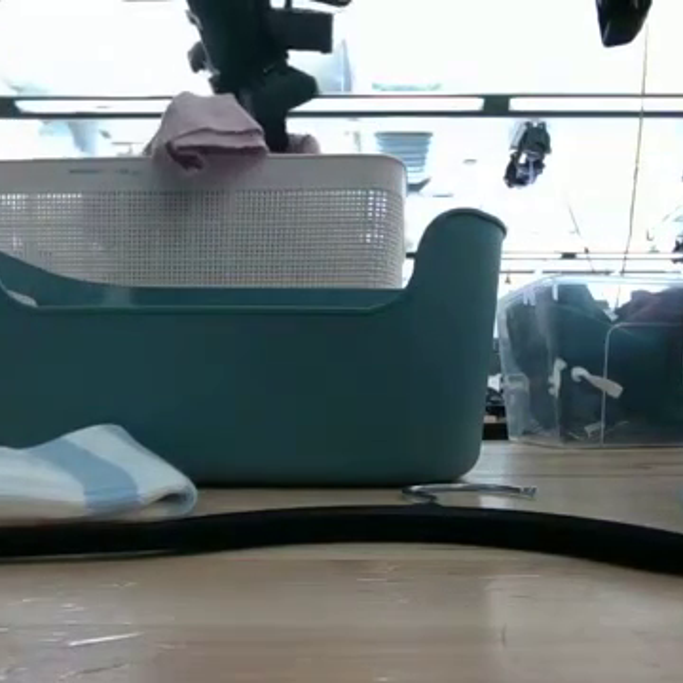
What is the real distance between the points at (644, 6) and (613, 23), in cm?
1.9
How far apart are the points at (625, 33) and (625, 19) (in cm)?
1.7
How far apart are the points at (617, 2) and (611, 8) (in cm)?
0.5
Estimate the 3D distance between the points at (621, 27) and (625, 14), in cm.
1.2
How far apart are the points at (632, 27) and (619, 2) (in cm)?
2.9
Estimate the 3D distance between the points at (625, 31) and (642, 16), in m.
0.014
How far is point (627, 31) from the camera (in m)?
0.407
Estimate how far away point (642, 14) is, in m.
0.391
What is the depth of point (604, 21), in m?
0.424
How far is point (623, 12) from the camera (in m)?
0.390
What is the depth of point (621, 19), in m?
0.393
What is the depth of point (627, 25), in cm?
40.0
